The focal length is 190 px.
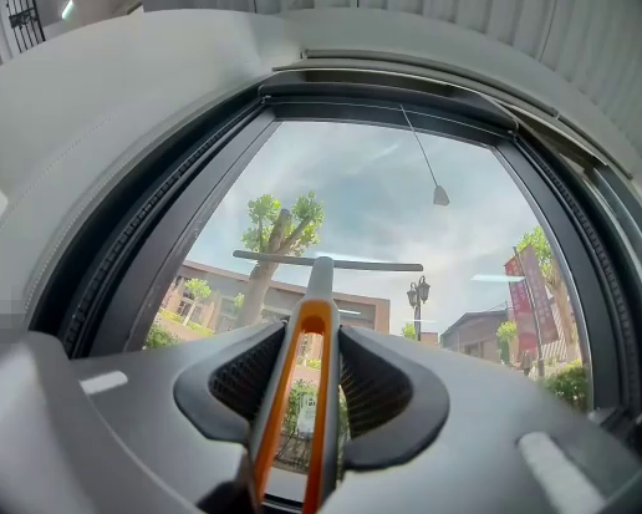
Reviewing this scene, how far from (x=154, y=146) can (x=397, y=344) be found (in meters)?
0.42

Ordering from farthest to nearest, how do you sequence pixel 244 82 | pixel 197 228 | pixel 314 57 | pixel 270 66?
pixel 314 57 → pixel 270 66 → pixel 244 82 → pixel 197 228

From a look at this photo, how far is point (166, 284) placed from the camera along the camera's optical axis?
0.842 feet

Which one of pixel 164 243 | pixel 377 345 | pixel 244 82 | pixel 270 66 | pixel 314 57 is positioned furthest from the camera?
pixel 314 57

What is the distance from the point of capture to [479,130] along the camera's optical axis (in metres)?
0.37

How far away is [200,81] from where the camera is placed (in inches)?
10.35

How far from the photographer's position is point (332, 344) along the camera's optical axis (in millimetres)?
95

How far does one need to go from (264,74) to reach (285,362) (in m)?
0.81

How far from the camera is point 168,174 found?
9.13 inches

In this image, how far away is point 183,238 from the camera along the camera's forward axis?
28.0 cm

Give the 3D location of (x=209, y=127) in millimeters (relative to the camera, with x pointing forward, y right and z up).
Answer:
(311, -243, 274)

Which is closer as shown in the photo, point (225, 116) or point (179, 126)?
point (179, 126)

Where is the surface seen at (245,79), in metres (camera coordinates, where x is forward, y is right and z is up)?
(0.395, -0.229, 0.532)

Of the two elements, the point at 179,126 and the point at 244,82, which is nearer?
the point at 179,126

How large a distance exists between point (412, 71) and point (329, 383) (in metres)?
0.81

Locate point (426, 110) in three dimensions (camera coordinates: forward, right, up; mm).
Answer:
(382, 293, 391)

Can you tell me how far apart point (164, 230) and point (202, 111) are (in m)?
0.29

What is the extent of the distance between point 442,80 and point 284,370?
32.87 inches

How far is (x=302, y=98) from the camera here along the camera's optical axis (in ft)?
1.38

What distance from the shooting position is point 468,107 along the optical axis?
360mm

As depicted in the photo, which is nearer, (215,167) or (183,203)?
(183,203)

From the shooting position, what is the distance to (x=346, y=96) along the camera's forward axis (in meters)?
0.40

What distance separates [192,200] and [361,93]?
500 mm
